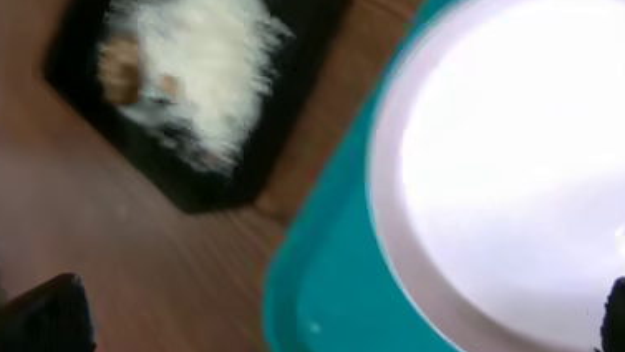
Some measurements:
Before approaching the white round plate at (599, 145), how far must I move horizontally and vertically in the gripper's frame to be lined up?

0.113 m to the right / 0.044 m down

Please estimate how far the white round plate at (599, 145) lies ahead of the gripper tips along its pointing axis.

Approximately 0.141 m

